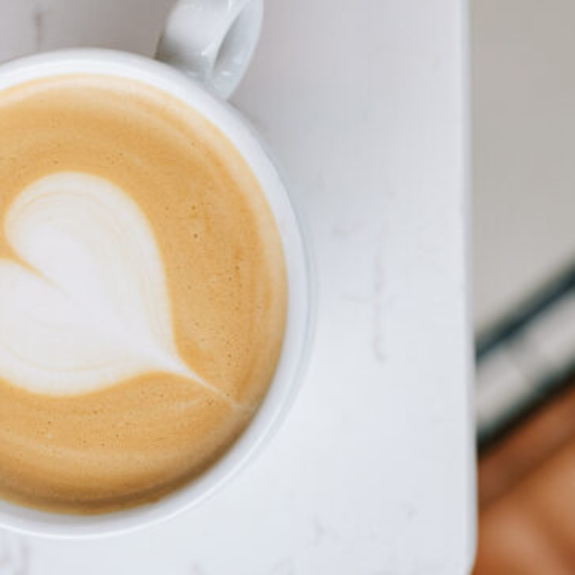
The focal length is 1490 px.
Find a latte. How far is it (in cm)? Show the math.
Location: (80, 293)
Opposite edges: (71, 75), (87, 510)
Apparent span = sqrt((87 - 71)^2 + (510 - 75)^2) = 435 px
Real span: about 8.8 cm
Distance from the camera = focal length * real span / apparent span = 1490 * 8.8 / 435 = 30.1 cm
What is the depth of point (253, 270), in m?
0.30
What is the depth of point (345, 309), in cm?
33.3
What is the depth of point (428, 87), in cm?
33.3
